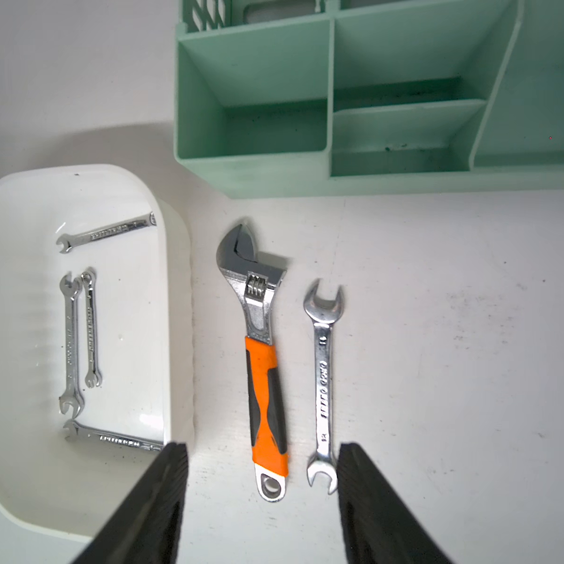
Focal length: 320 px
Can you tell which is nearer the fingertips, the adjustable wrench near (x=254, y=278) or the small silver wrench near (x=89, y=277)? Tell me briefly. -> The adjustable wrench is nearest.
